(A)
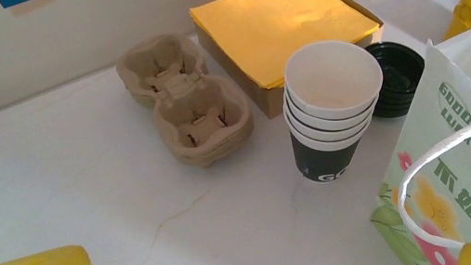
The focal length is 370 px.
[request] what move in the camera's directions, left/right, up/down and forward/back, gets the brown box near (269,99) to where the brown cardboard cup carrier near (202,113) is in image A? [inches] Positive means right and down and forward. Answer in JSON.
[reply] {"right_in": -3.4, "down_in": 0.7, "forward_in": 0.2}
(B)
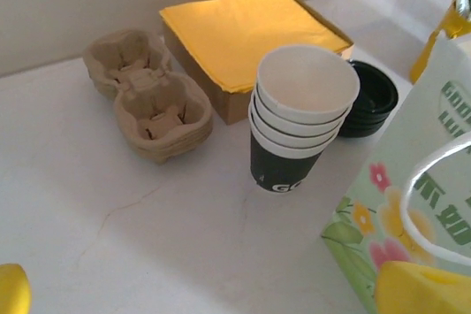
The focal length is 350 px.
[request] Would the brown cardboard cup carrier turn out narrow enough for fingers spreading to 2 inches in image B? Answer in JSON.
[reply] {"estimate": false}
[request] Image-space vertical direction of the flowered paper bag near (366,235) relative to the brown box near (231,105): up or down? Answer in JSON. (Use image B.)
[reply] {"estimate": "down"}
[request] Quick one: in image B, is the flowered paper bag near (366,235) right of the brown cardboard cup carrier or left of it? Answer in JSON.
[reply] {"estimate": "right"}
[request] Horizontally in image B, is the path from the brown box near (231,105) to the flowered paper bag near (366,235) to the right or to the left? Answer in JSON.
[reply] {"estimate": "right"}
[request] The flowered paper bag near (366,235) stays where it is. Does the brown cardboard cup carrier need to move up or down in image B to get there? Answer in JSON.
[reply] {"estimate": "down"}
